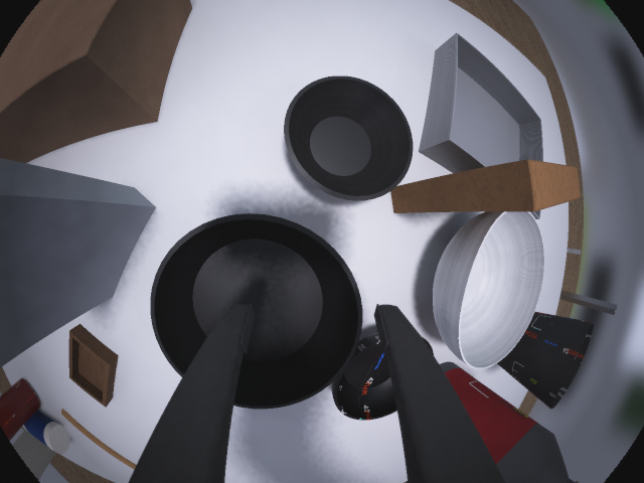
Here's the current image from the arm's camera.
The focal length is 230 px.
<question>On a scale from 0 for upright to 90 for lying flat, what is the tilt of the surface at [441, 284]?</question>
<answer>approximately 19°</answer>
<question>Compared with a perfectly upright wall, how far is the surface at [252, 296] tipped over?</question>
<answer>approximately 90°</answer>
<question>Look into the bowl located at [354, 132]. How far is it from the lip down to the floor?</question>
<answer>approximately 2.6 cm</answer>
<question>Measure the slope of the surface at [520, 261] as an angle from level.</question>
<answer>approximately 71°</answer>
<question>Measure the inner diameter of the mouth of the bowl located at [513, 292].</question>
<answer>approximately 12.7 cm</answer>
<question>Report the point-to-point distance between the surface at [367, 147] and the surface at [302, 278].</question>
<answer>approximately 10.4 cm</answer>
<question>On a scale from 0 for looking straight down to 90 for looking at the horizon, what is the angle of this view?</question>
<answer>approximately 14°</answer>
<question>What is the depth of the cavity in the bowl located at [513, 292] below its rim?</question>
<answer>approximately 5.9 cm</answer>
